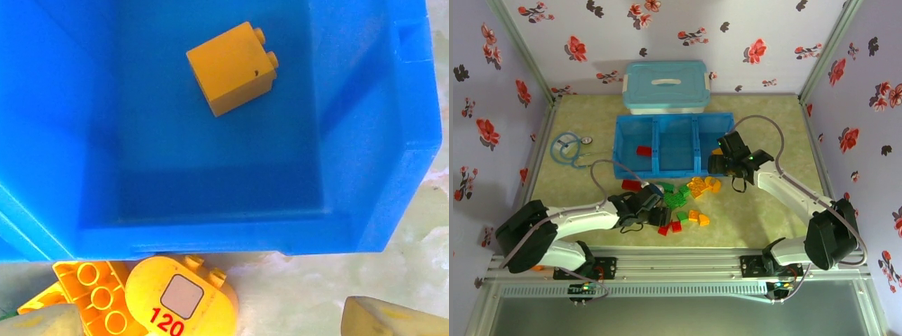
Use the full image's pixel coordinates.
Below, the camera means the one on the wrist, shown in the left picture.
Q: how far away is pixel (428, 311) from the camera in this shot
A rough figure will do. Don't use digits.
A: Twenty centimetres.
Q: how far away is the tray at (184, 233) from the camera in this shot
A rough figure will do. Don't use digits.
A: Sixteen centimetres.
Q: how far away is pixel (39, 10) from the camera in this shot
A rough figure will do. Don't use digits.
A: Fifteen centimetres.
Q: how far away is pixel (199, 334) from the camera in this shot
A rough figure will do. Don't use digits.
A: Eighteen centimetres.
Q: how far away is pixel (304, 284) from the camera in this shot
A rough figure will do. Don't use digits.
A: Twenty-one centimetres.
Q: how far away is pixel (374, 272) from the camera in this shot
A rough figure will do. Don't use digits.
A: Twenty centimetres.
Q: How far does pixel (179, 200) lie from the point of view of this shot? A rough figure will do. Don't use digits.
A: Twenty-two centimetres.
